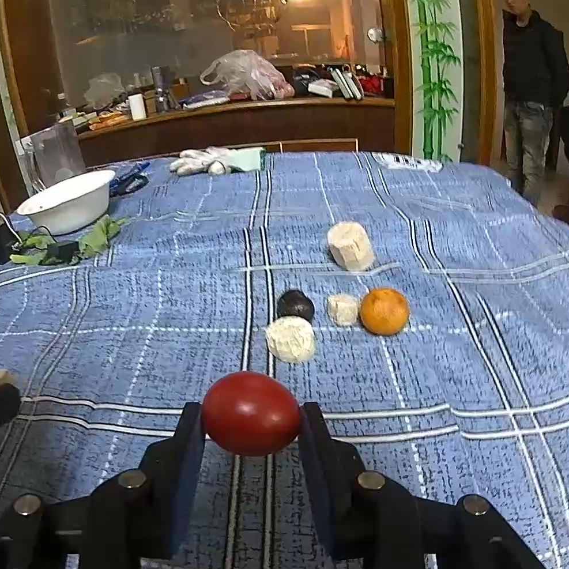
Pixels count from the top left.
From the camera's view, which of the two is not the leftmost: the orange @ (384, 311) or the smooth red fruit @ (252, 413)?
the orange
To carry something from the orange @ (384, 311) over to the dark fruit @ (295, 305), which direction in the camera image does the arm travel, left or right?
left
Of the smooth red fruit @ (252, 413) and the dark fruit @ (295, 305), is the dark fruit @ (295, 305) the one that isn't nearer the camera?
yes
A scanner reads this picture one horizontal line at a time, beginning with the top line. Which of the larger pale chunk @ (350, 245) or the smooth red fruit @ (252, 413) does it reach first?
the larger pale chunk
